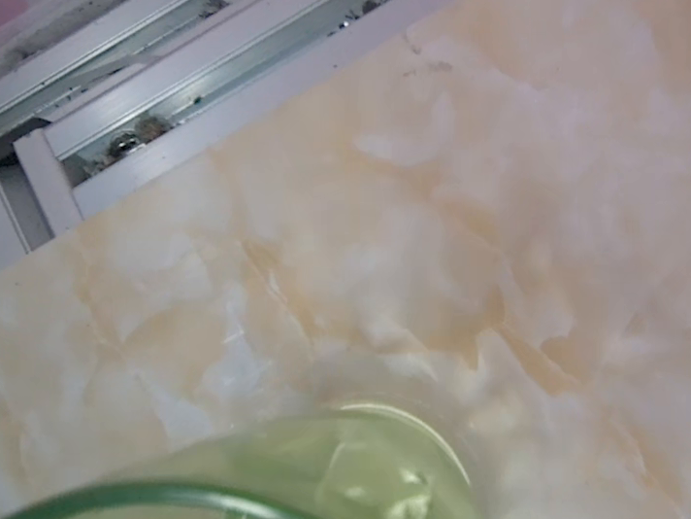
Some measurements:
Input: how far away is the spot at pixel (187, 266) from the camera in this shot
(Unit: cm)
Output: 18
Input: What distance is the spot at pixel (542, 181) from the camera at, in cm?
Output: 16
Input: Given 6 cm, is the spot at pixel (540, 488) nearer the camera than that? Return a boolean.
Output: false
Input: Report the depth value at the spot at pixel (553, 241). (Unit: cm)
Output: 15
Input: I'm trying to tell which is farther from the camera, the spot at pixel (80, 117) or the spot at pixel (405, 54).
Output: spot at pixel (80, 117)
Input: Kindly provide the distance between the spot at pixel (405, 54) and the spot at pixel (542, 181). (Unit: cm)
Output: 5
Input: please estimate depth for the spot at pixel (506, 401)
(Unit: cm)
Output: 16
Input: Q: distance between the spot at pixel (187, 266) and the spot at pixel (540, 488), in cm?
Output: 10
